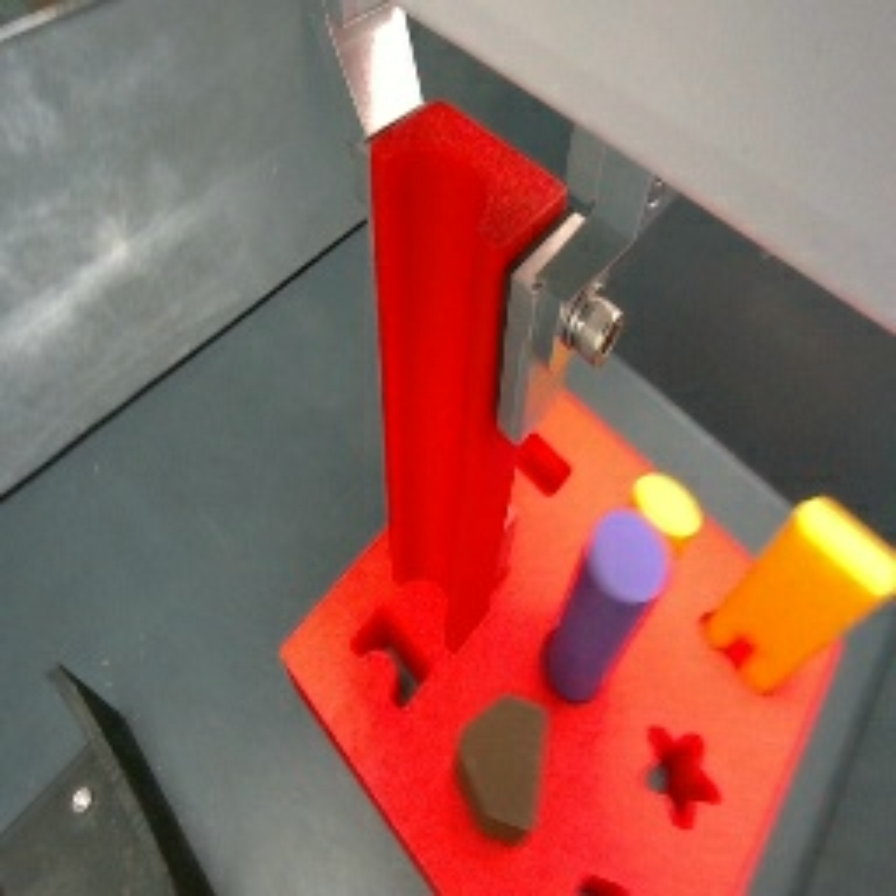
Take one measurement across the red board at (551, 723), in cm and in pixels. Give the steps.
Real span ≈ 23.5 cm
Opposite edges: (411, 850), (741, 553)
Span in the image = √((741 - 411)² + (850 - 553)²) = 444 px
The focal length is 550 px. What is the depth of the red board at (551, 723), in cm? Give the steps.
Depth = focal length × real span / span in the image = 550 × 23.5 / 444 = 29.1 cm
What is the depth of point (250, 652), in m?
0.354
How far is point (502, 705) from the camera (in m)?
0.245
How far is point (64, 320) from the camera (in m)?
0.411
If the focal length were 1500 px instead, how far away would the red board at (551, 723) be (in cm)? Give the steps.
Depth = focal length × real span / span in the image = 1500 × 23.5 / 444 = 79.4 cm
